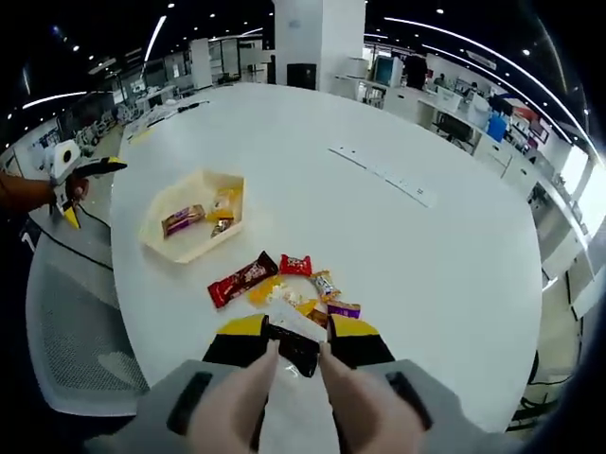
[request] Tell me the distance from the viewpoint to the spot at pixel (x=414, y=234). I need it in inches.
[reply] 12.2 inches
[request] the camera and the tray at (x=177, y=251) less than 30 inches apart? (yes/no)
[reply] yes
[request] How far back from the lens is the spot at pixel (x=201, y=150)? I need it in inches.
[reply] 19.6 inches
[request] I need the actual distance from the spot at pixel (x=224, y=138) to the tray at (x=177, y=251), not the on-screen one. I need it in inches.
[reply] 16.4 inches
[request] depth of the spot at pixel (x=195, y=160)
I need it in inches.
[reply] 18.2 inches
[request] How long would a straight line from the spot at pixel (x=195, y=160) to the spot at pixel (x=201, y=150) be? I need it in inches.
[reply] 2.1 inches
